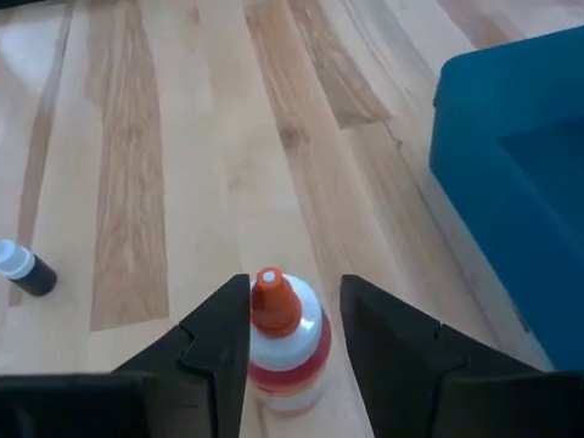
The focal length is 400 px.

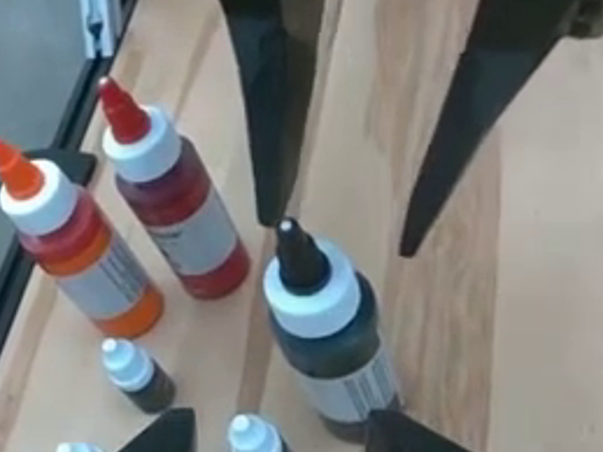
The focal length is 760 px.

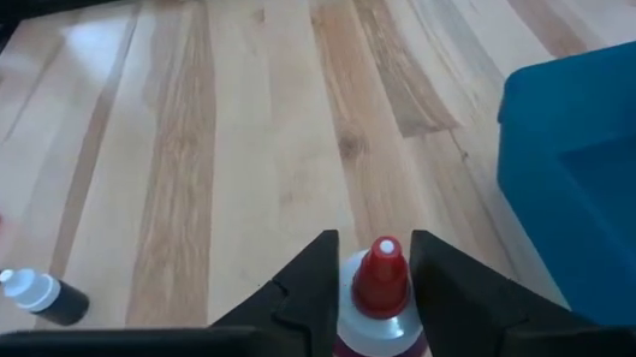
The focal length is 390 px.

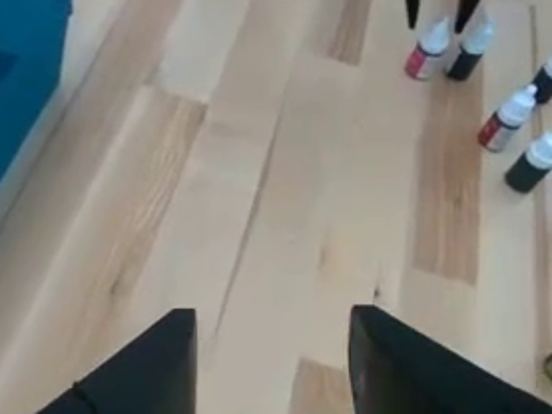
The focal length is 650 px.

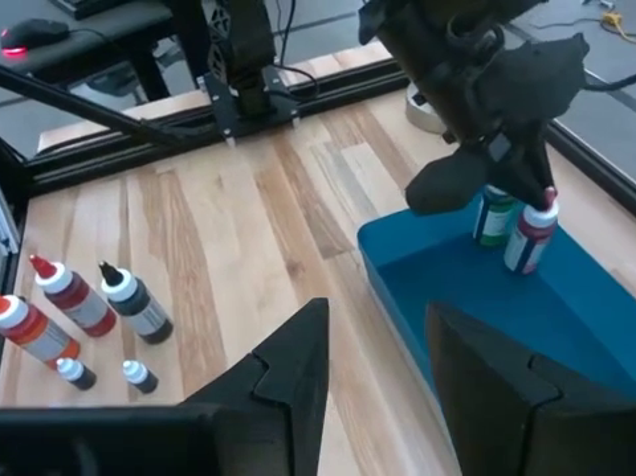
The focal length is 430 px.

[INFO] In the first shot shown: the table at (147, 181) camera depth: 27.0 centimeters
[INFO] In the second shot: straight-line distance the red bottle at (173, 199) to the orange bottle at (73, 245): 4.4 centimeters
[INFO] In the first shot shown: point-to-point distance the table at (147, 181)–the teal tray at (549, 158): 26.7 centimeters
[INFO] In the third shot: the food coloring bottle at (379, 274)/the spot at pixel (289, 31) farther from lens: the spot at pixel (289, 31)
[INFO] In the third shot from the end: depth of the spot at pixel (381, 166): 25.1 centimeters
